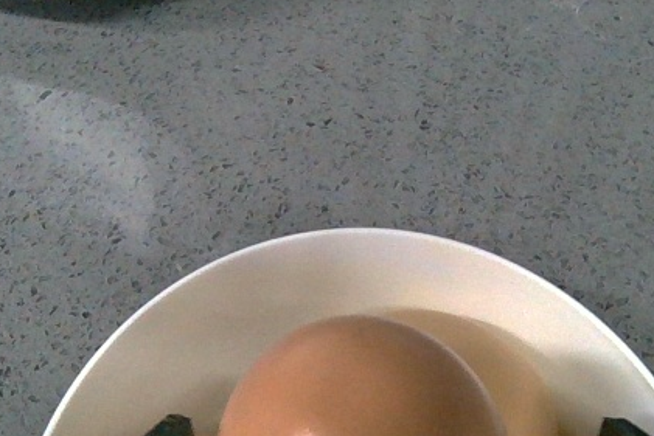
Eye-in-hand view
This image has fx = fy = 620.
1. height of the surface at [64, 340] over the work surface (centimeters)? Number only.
0.0
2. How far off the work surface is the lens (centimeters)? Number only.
15.3
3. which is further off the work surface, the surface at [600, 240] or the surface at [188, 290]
surface at [188, 290]
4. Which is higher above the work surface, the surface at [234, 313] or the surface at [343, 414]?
surface at [343, 414]
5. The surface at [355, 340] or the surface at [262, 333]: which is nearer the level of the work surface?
surface at [262, 333]
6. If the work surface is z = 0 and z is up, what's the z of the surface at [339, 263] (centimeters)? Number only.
4.4
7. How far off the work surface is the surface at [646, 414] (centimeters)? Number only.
4.6
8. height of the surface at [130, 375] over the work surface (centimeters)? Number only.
4.3
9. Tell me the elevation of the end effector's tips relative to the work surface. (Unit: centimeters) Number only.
5.7
